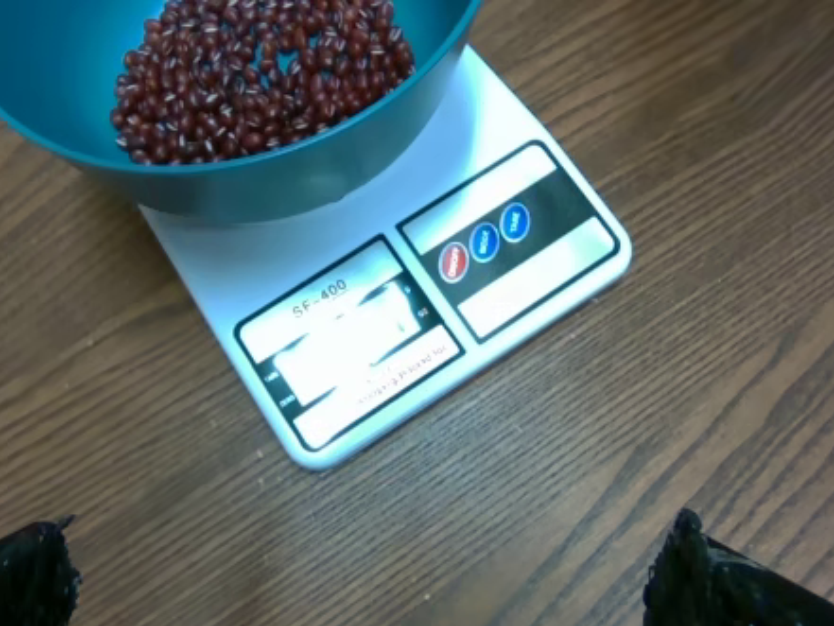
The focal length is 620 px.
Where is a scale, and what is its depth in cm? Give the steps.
Location: (367, 295)
Opposite edges: (224, 346), (556, 143)
Apparent span = √((556 − 224)² + (346 − 143)²) = 389 px
Real span ≈ 15.2 cm
Depth = focal length × real span ÷ apparent span = 620 × 15.2 ÷ 389 = 24.2 cm
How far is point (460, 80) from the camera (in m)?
0.252
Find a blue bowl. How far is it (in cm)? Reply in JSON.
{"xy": [40, 48], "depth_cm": 21.1}
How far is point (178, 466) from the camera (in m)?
0.234
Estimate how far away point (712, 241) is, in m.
0.248
